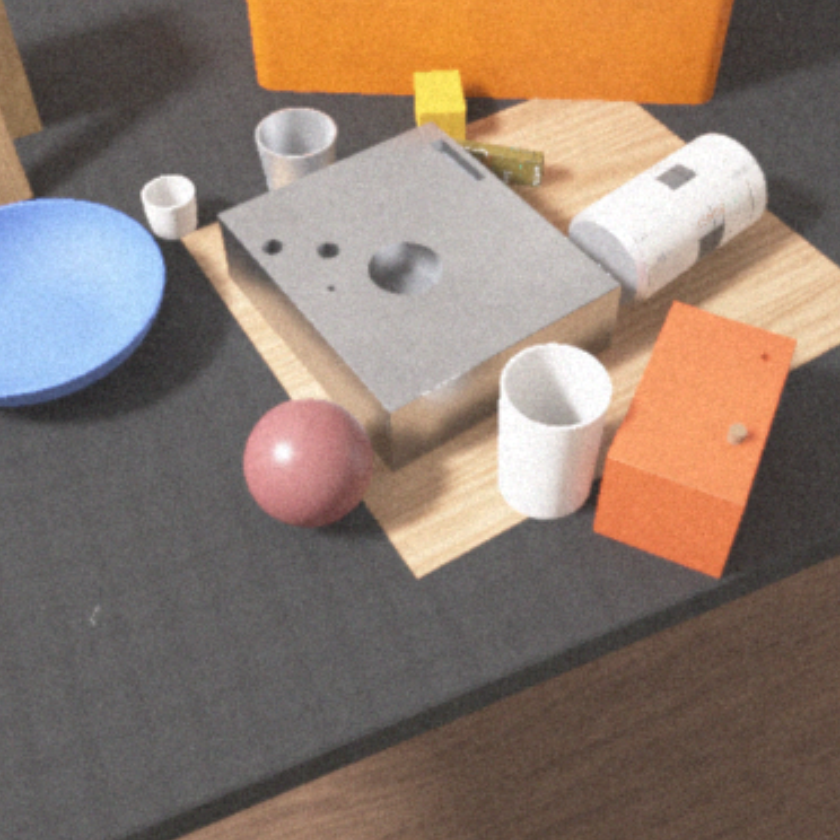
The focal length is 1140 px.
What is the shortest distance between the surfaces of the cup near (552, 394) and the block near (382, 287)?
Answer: 0.025 m.
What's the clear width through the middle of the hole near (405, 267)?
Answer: 0.044 m.
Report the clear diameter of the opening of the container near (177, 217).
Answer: 0.031 m.
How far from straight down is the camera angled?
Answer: 38°.
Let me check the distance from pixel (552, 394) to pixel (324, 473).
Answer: 0.133 m.
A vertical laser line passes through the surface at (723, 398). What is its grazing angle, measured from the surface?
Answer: 90°.
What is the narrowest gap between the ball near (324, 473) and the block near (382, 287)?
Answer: 0.011 m.
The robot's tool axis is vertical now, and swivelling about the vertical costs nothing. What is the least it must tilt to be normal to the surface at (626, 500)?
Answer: 90°.
